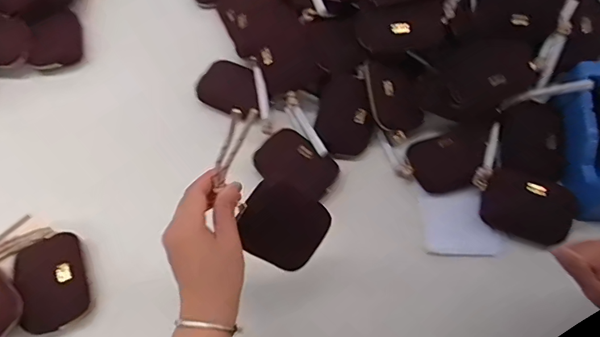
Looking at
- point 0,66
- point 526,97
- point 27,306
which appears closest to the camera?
point 27,306

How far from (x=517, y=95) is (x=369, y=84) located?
0.679 feet

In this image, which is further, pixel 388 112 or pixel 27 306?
pixel 388 112

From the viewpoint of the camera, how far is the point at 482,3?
622mm

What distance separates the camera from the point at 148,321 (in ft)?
1.89

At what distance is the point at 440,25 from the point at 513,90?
0.14 m

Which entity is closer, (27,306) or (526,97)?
(27,306)

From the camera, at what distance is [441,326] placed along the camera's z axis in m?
0.56

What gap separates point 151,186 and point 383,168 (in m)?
0.34

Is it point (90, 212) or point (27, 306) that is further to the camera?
point (90, 212)

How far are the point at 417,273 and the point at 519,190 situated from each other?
0.565 ft

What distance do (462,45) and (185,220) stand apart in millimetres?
463

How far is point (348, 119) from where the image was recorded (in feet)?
2.13

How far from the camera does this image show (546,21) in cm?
61.8

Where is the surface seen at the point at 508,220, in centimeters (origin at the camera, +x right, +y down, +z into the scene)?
(27.7, 6.9, 57.3)

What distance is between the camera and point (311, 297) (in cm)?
59.3

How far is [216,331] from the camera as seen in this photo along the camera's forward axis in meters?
0.37

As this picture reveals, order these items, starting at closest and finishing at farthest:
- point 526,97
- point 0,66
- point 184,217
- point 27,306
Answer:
point 184,217 < point 27,306 < point 526,97 < point 0,66

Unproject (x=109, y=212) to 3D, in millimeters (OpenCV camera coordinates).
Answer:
(-267, 62, 627)

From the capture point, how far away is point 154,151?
2.162 ft

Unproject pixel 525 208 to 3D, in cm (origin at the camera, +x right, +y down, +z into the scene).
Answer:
(29.6, 5.3, 56.7)

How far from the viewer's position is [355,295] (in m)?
0.58

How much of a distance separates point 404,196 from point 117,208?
403 mm
